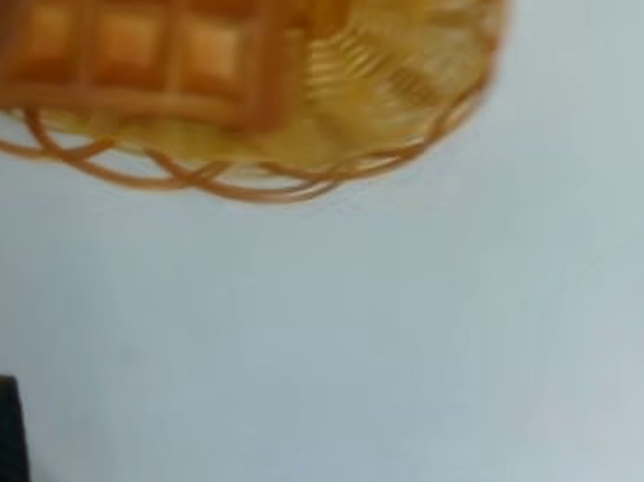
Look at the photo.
[INFO] the spot at (x=537, y=425) distance from the orange-yellow wicker basket @ (x=387, y=33): 5 inches
[INFO] true distance the spot at (x=132, y=338) to the spot at (x=262, y=278): 2 inches
[INFO] viewer distance to the spot at (x=643, y=330): 13 inches
[INFO] the orange-yellow wicker basket @ (x=387, y=33) camera distance: 12 inches
[INFO] depth to the spot at (x=318, y=125): 12 inches
